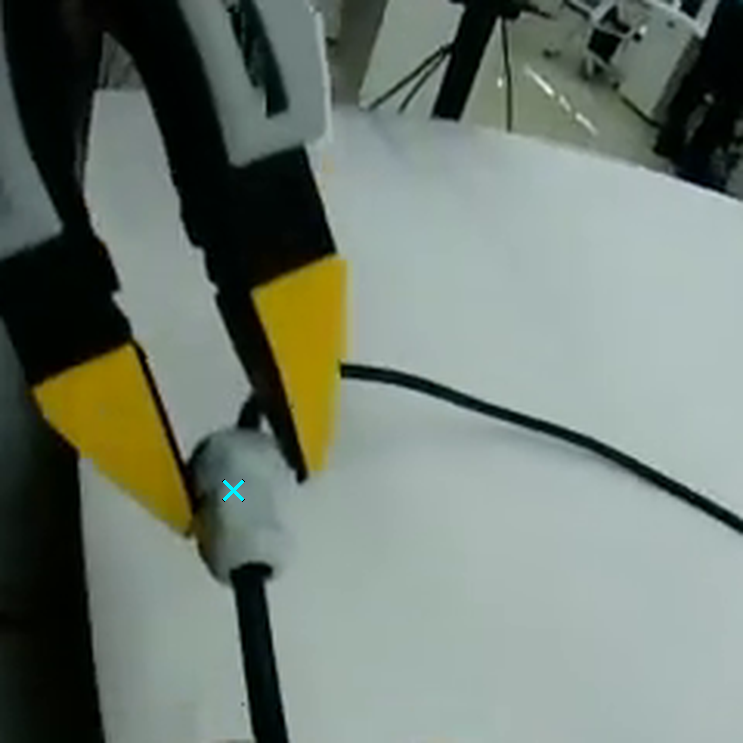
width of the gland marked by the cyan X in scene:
19 mm
